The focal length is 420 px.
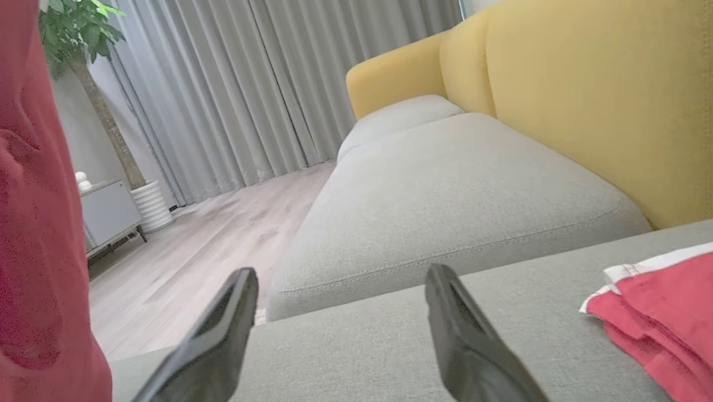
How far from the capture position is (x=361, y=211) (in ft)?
2.449

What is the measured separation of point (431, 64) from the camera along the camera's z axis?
262.9 cm

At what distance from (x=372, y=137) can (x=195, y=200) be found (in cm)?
277.6

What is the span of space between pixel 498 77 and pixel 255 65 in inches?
106.57

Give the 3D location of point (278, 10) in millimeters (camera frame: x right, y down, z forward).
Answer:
(-630, -1514, 3472)

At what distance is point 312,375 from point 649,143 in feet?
1.710

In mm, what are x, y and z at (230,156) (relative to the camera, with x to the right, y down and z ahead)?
(-1158, -398, 3824)

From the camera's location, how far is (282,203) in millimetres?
2721

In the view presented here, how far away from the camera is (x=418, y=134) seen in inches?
51.95

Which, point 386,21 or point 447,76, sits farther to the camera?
point 386,21

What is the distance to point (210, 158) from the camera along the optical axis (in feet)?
12.609

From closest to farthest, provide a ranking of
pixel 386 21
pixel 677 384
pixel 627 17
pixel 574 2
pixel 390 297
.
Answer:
pixel 677 384 → pixel 390 297 → pixel 627 17 → pixel 574 2 → pixel 386 21

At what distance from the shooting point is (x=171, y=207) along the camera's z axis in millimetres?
3971

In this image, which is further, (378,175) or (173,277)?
(173,277)

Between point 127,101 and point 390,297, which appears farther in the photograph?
point 127,101

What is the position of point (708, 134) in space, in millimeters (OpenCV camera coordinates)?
(387, -72, 475)

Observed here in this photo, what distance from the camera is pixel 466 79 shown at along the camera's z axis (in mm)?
1799

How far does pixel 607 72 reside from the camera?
0.632m

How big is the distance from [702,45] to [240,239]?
6.809 ft

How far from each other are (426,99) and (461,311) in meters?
2.380

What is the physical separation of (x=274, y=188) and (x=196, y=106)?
3.783 ft

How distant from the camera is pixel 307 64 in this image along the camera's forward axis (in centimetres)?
357.0

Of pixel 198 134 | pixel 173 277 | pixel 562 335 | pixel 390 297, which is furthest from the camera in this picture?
pixel 198 134
